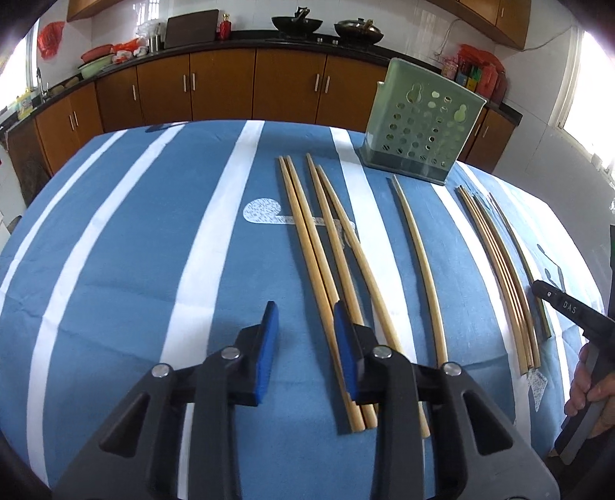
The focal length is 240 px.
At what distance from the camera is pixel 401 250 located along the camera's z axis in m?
0.19

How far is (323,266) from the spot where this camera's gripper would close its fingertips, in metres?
0.04

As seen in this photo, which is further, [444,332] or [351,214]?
[351,214]

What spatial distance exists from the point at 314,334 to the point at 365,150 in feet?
0.80

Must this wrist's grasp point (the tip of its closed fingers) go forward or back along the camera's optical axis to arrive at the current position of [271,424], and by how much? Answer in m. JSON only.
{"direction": "back", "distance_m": 0.032}

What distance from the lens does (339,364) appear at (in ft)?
0.41

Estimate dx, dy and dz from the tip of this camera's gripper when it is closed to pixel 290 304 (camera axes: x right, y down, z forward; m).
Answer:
(-0.010, -0.001, 0.017)

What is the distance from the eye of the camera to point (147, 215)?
177 millimetres

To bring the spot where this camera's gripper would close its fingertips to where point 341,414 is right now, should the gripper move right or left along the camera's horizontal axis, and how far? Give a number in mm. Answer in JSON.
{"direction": "right", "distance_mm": 19}

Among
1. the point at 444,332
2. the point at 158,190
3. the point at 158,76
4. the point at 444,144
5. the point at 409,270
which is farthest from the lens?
the point at 158,76

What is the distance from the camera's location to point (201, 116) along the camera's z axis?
3.769 feet

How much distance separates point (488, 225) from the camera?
248 mm

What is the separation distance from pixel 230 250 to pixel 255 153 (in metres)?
0.15

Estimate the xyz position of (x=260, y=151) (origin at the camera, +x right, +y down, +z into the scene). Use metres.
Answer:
(-0.057, -0.121, 0.266)

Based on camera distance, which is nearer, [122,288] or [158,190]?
[122,288]

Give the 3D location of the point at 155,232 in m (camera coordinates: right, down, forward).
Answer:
(-0.126, -0.015, 0.166)

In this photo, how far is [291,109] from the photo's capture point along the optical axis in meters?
1.18

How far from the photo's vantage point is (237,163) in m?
0.24

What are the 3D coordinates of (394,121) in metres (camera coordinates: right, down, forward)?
(0.100, -0.148, 0.228)

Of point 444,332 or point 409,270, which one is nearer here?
point 444,332

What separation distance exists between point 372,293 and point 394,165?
19.4 cm

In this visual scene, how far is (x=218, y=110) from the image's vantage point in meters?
1.14

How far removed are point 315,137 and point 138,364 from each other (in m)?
0.33

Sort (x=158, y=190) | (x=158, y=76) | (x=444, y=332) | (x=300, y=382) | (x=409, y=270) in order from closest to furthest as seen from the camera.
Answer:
(x=300, y=382), (x=444, y=332), (x=409, y=270), (x=158, y=190), (x=158, y=76)

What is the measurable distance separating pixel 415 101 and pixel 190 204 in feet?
0.84

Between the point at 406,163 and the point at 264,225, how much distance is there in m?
0.20

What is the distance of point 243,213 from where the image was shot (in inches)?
7.61
